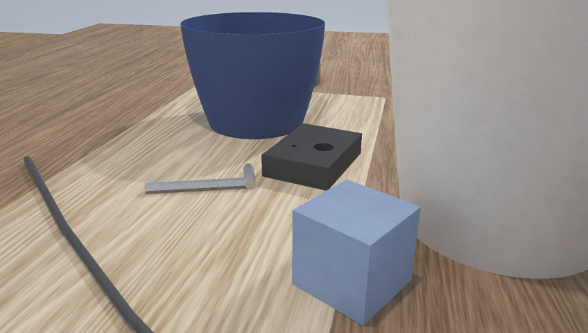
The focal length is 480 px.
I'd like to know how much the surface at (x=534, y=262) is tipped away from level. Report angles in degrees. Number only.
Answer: 81
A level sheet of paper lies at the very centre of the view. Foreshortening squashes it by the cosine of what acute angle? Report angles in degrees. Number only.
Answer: 65
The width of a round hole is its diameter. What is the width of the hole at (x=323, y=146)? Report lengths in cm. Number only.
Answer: 1.6
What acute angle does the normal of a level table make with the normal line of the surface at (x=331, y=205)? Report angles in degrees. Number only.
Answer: 0
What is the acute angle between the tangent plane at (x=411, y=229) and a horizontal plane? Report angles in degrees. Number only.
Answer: 90
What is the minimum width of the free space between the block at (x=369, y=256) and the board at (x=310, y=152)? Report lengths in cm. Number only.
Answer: 7.2
